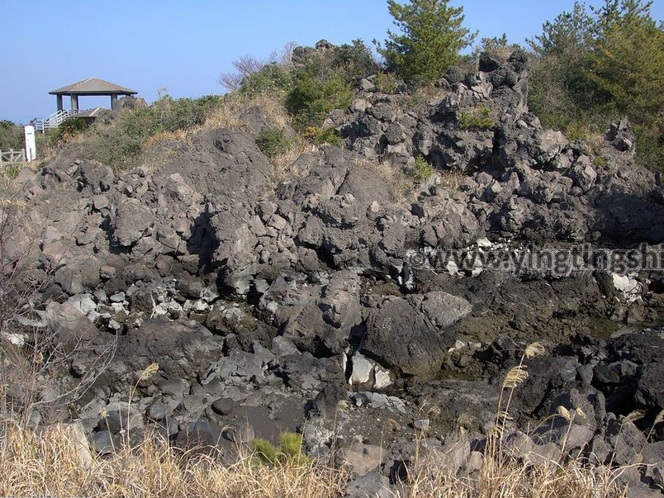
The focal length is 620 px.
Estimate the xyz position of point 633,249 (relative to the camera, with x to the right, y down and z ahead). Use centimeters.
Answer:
(815, 0, 1674)

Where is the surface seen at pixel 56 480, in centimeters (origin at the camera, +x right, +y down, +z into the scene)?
(-198, 166, 445)

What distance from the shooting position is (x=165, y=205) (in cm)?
1724

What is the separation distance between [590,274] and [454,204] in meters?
5.09

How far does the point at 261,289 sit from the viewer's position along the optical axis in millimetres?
14612

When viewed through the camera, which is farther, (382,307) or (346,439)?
(382,307)

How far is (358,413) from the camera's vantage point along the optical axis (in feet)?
31.3

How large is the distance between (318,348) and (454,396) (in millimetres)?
2860

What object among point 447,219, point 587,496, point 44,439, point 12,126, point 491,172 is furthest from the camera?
point 12,126

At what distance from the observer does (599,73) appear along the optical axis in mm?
23496

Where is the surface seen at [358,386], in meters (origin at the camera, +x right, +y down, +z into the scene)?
(0.46, 2.37, 10.64)

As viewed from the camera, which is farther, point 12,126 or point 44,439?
point 12,126

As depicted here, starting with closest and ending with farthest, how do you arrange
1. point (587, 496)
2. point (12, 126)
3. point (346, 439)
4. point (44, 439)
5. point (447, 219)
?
point (587, 496), point (44, 439), point (346, 439), point (447, 219), point (12, 126)

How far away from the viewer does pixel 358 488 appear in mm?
4221

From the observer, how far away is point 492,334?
1249 cm

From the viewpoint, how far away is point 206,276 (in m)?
15.5

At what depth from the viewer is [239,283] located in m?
14.9

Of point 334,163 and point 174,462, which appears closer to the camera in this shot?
point 174,462

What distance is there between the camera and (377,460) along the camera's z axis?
7.23 meters

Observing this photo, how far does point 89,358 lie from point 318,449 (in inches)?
186

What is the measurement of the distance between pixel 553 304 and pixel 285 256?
6.60 meters

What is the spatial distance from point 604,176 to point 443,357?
1105 cm

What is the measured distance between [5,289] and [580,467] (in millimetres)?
5430
